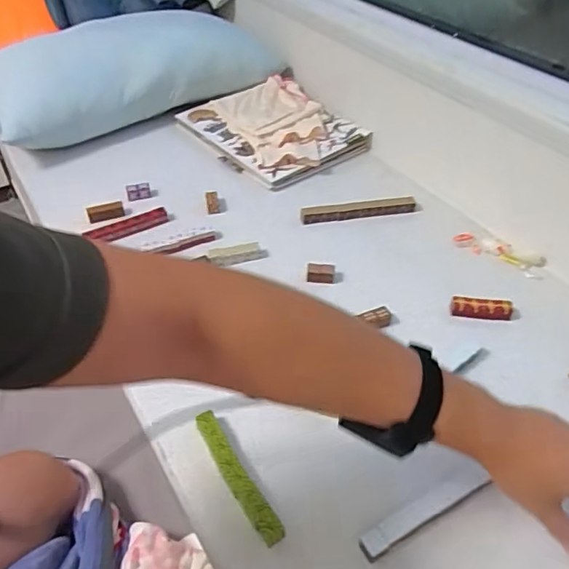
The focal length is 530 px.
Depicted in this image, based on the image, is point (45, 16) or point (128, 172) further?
point (45, 16)

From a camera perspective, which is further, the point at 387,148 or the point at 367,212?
the point at 387,148

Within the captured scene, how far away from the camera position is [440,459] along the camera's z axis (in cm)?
55.5

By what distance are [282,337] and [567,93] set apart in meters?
0.702

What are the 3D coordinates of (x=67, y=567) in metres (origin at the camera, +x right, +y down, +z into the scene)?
(-0.283, 0.369, 0.684)

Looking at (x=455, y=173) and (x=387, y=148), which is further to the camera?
(x=387, y=148)

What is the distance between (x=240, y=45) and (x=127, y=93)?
0.317 m

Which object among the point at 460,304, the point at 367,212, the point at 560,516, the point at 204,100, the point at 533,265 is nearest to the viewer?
the point at 560,516

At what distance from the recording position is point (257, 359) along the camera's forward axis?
0.352 meters

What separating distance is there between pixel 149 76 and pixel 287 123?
0.347 m

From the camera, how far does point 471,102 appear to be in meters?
0.935

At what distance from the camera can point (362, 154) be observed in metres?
1.128

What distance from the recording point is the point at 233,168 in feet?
3.533

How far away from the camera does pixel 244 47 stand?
1289mm

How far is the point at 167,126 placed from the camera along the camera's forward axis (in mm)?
1212

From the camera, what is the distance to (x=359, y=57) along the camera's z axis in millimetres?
1162

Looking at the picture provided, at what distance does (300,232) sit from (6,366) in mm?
687

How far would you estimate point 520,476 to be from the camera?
1.402 feet

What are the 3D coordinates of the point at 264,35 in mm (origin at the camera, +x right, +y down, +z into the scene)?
(-50, -624, 1316)

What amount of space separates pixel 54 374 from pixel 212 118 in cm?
99.4

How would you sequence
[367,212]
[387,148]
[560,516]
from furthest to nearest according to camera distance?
[387,148] > [367,212] > [560,516]

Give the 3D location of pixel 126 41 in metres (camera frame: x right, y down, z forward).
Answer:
(-0.358, -0.552, 1.194)

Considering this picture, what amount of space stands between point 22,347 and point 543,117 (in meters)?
0.834
